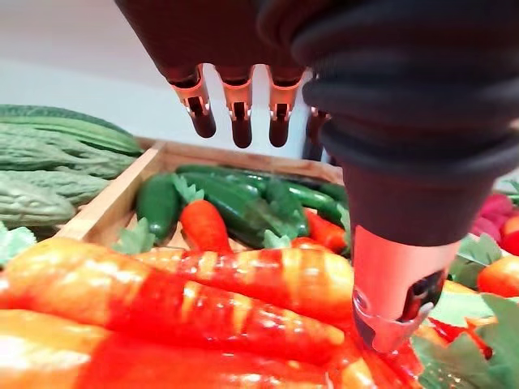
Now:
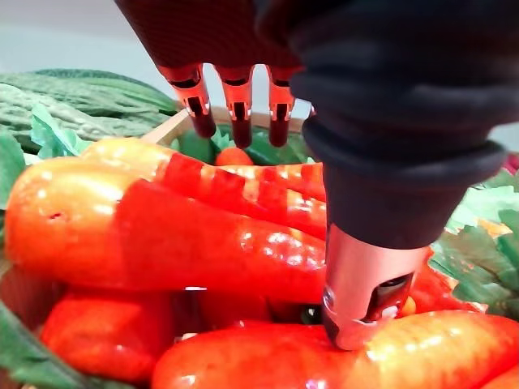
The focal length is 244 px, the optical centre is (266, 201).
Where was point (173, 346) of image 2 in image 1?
out of view
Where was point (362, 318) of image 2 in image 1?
on the gripper
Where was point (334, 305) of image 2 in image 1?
on the gripper
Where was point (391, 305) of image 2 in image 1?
on the gripper
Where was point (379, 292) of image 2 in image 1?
on the gripper
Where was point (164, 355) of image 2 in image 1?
out of view
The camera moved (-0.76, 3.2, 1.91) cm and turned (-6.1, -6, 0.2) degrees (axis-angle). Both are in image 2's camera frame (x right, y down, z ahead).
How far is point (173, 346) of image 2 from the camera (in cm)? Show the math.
Same point in image 1: out of view, so can't triangulate
Estimated depth ≈ 10.4 cm
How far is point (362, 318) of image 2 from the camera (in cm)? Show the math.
Same point in image 1: it moves with the camera, so can't triangulate
Estimated depth ≈ 7.9 cm
